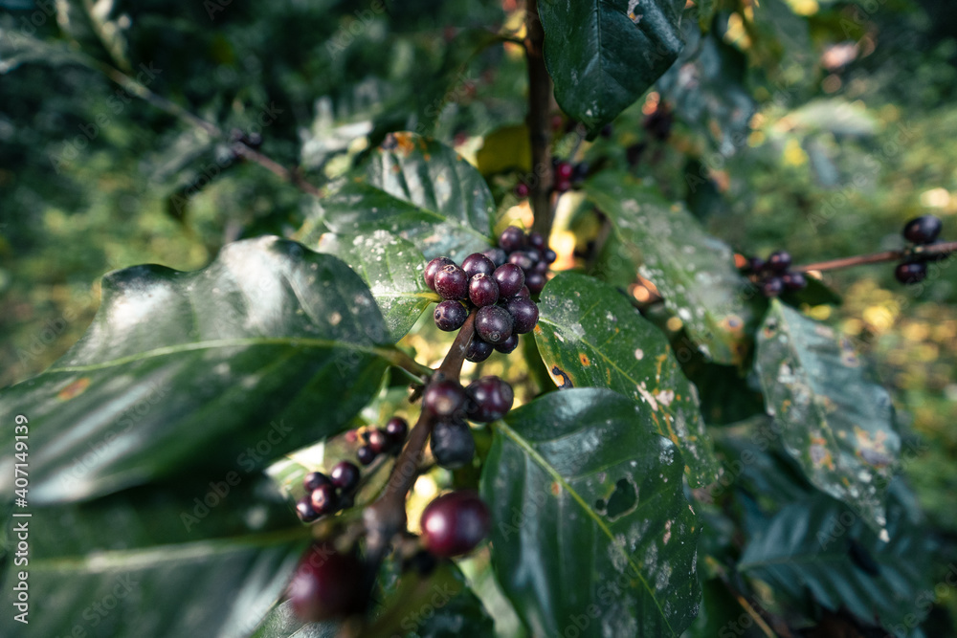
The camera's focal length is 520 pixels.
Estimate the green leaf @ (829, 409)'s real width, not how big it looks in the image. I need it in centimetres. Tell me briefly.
I'd say 4.8 centimetres.
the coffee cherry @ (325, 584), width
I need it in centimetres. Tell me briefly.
Just about 1.3 centimetres.
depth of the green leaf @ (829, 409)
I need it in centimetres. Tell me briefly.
Its depth is about 23.0 centimetres.
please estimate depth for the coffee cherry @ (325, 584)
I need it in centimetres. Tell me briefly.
Somewhere near 9.4 centimetres.
